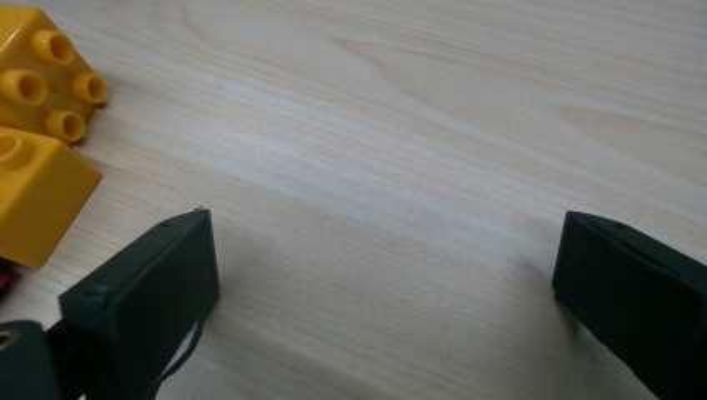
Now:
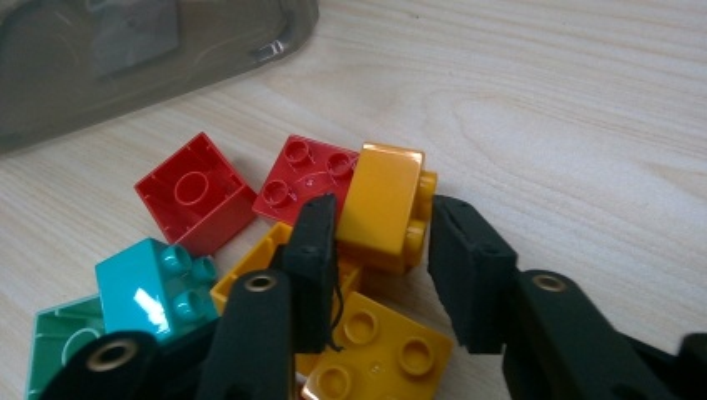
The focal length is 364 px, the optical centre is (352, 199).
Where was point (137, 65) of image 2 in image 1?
out of view
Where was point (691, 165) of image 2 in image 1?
[366, 39]
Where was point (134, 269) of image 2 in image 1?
out of view
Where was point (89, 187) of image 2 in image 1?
out of view
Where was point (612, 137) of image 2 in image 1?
[311, 21]
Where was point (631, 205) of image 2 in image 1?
[312, 67]
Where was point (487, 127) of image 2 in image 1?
[207, 16]
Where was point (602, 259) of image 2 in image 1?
[278, 106]
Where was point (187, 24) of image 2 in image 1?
out of view
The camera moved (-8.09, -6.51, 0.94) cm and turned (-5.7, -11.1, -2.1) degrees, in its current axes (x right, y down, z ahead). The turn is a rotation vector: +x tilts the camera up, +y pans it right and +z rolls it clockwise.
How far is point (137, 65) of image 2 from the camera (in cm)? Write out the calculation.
Same point in image 1: out of view, so can't triangulate
Depth ≈ 18.4 cm
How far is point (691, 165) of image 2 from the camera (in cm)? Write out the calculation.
Same point in image 1: (366, 39)
Lens distortion: small
With the camera's turn undone = (366, 39) rotated by (5.7, 11.1, 2.1) degrees = (448, -10)
Disparity in x = 448 − 691 = -243 px
Pixels from centre = 448 − 352 = 96 px
Depth = (focal length × move right − pixels from centre × move ahead) ÷ disparity = (364 × (-8.09) − 96 × 0.94) ÷ (-243) = (-2944.76 − 90.24) ÷ (-243) = -3035 ÷ (-243) = 12.5 cm
